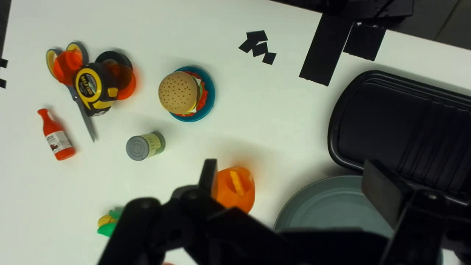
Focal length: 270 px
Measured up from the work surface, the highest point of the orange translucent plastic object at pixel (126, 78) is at 27 mm.
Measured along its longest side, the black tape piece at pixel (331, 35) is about 106 mm.
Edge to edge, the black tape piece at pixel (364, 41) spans 50 mm.
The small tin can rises 62 mm from the work surface.
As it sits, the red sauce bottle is 34 mm tall.
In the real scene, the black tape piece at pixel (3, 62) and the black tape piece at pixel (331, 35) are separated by 664 mm, point to point.
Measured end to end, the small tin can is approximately 70 mm.
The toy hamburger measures 94 mm across.
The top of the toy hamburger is 63 mm above the work surface.
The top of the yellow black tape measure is 68 mm above the work surface.
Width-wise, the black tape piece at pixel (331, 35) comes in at 49 mm.
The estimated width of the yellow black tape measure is 69 mm.
